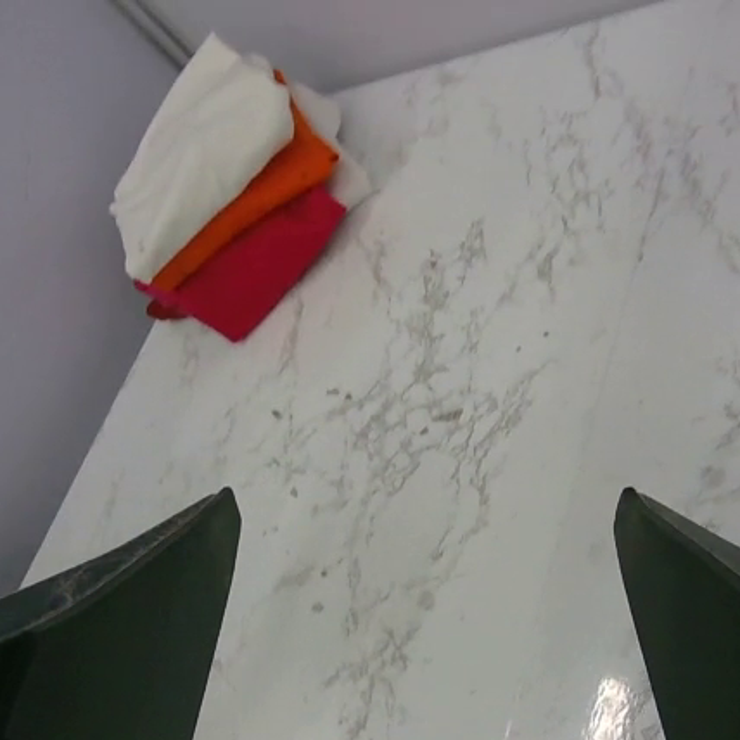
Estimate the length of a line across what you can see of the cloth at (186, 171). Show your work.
Real size ≈ 20.8 cm
Opposite edges: (126, 253), (264, 69)
Apparent size = √((264 - 126)² + (253 - 69)²) = 230 px
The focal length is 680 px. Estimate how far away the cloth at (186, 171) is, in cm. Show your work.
Distance = focal length · real size / apparent size = 680 · 20.8 / 230 = 61.5 cm
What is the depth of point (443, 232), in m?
0.595
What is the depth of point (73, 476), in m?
0.806
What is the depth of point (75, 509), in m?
0.726
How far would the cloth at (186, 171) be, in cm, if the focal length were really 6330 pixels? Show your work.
Distance = focal length · real size / apparent size = 6330 · 20.8 / 230 = 572.5 cm
